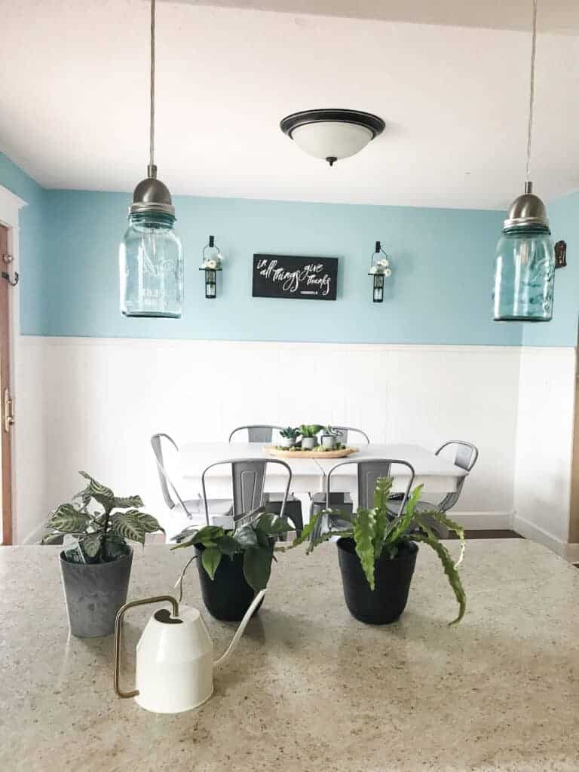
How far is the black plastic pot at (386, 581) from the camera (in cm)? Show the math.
Edges: (340, 538), (397, 620)
True span ≈ 19.8 cm
Span in the image = √((397 - 340)² + (620 - 538)²) = 100 px
Focal length ≈ 610 px
Depth = focal length · true span / span in the image = 610 · 19.8 / 100 = 120.8 cm
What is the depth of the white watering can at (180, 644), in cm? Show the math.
Edges: (116, 617), (251, 617)
True span ≈ 20.5 cm
Span in the image = 251 - 116 = 135 px
Depth = focal length · true span / span in the image = 610 · 20.5 / 135 = 92.6 cm
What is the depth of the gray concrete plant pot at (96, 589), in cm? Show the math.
Edges: (132, 551), (72, 635)
True span ≈ 19.1 cm
Span in the image = √((132 - 72)² + (635 - 551)²) = 103 px
Depth = focal length · true span / span in the image = 610 · 19.1 / 103 = 113.1 cm
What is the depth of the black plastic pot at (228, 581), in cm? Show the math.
Edges: (195, 548), (238, 623)
True span ≈ 16.8 cm
Span in the image = √((238 - 195)² + (623 - 548)²) = 86 px
Depth = focal length · true span / span in the image = 610 · 16.8 / 86 = 119.2 cm
